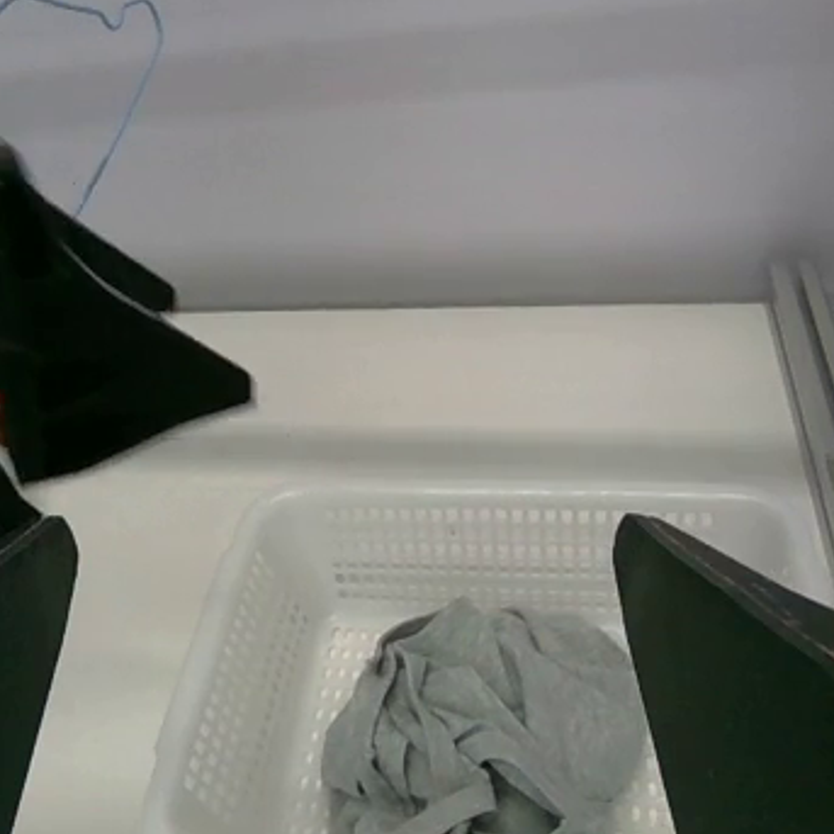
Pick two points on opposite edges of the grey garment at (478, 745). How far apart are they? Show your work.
Real span ≈ 17.7 cm
Opposite edges: (332, 724), (635, 768)
Span in the image = √((635 - 332)² + (768 - 724)²) = 306 px
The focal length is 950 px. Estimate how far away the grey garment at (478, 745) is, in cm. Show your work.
Distance from the camera = focal length × real span / span in the image = 950 × 17.7 / 306 = 55.0 cm
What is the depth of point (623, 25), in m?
0.755
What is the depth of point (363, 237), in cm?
94.5
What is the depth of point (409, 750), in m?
0.522
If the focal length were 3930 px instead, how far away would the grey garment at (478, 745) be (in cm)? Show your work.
Distance from the camera = focal length × real span / span in the image = 3930 × 17.7 / 306 = 227.3 cm
